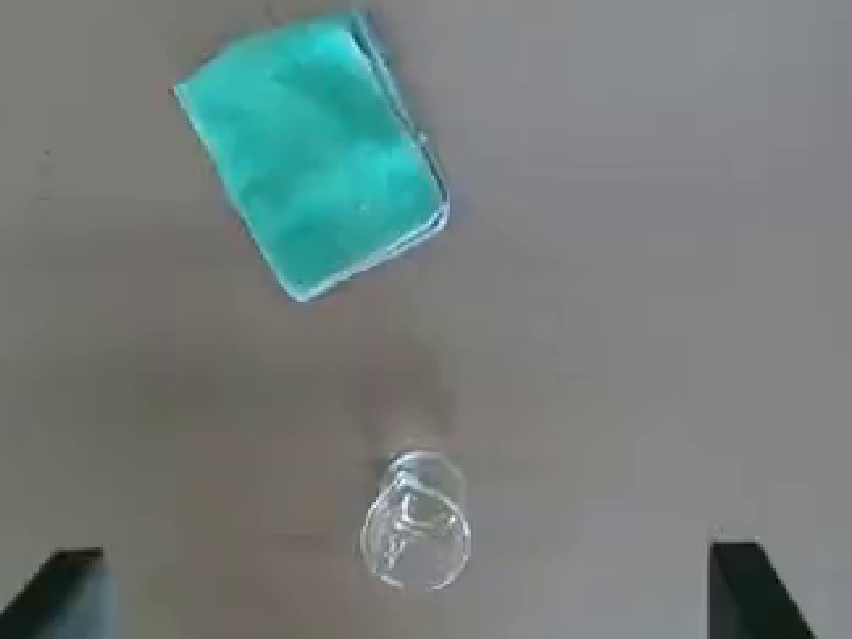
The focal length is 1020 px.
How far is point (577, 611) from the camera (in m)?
0.631
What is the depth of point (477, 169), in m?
0.607
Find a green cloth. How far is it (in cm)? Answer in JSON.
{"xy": [303, 124], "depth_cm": 58.8}
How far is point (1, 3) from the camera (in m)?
0.601
